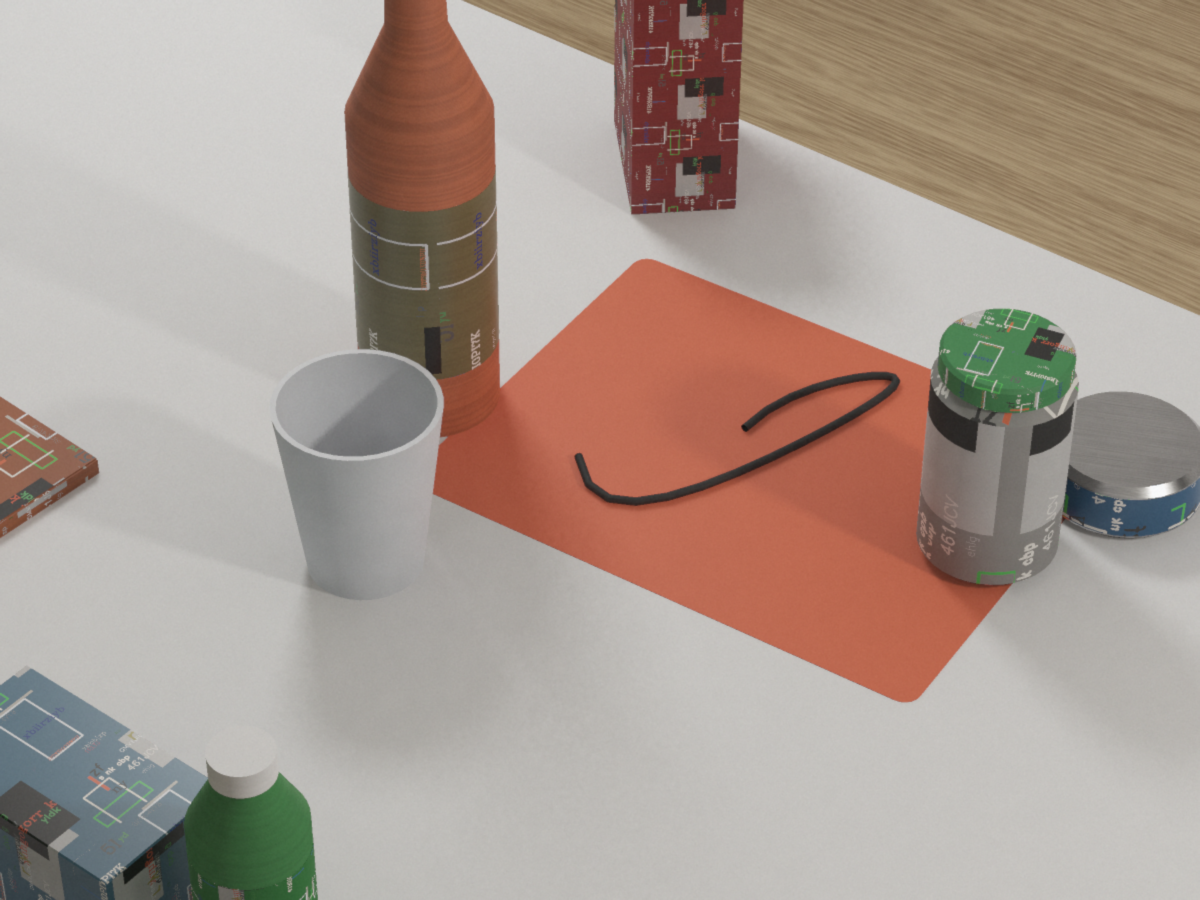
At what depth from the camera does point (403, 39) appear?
5.219ft

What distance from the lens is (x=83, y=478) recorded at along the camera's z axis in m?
1.698

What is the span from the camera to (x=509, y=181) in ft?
6.254

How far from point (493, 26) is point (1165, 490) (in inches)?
23.44

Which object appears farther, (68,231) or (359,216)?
(68,231)

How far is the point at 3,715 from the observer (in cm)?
148.1

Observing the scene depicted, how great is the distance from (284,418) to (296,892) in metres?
0.297

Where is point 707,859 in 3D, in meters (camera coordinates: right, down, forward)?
(0.050, 0.190, 1.501)

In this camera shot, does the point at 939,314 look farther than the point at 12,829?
Yes

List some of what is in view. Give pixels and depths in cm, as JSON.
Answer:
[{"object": "cup", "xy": [360, 496], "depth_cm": 157.5}, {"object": "jar", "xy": [997, 446], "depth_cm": 157.5}]

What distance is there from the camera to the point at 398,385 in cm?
162.3

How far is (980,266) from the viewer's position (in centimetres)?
184.6

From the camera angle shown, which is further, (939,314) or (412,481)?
(939,314)

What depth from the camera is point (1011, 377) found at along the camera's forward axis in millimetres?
1564

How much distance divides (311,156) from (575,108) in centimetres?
16.5

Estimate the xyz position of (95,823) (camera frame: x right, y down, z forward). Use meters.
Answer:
(-0.223, 0.165, 1.431)

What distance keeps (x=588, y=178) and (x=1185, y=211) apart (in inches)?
52.05

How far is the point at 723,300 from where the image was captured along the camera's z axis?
5.971 ft
